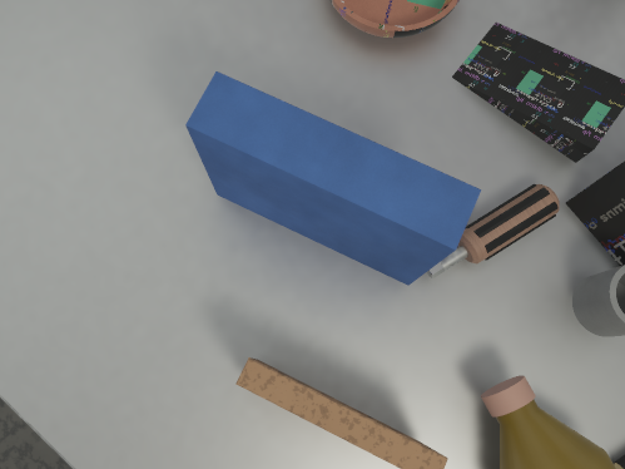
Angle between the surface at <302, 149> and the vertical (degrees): 90
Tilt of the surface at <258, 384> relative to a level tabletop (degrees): 0
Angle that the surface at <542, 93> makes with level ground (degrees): 15
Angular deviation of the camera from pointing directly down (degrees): 12
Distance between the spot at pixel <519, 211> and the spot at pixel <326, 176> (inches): 7
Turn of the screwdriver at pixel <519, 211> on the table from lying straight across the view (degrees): 32
